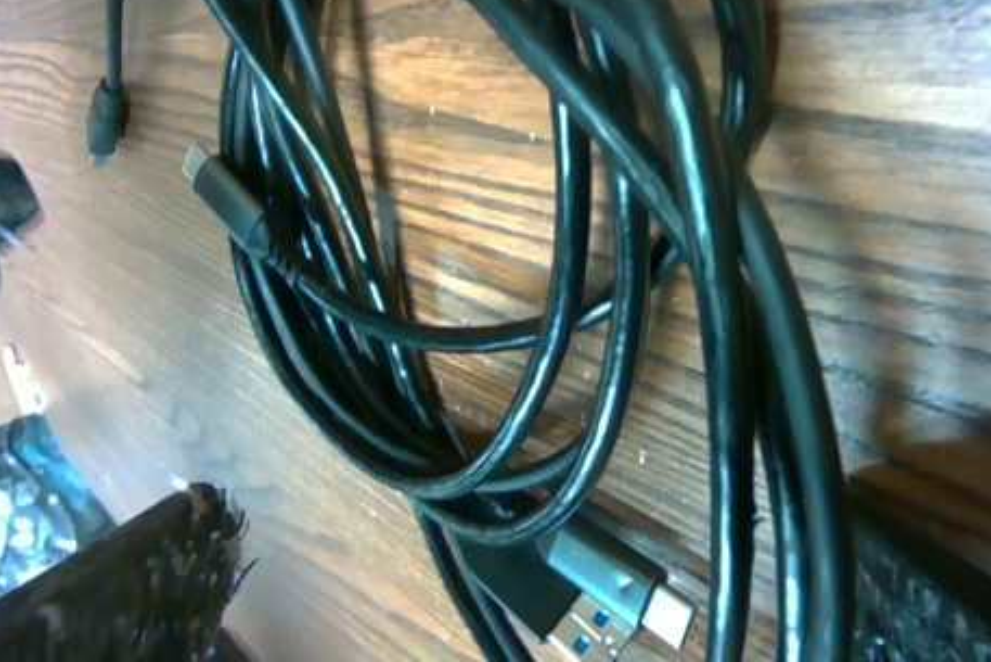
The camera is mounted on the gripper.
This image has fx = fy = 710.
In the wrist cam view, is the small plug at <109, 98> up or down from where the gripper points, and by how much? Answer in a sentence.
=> Offset is 29 mm up.
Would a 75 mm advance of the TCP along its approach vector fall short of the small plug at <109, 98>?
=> yes
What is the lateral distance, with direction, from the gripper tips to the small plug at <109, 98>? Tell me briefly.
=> Roughly 135 mm left.
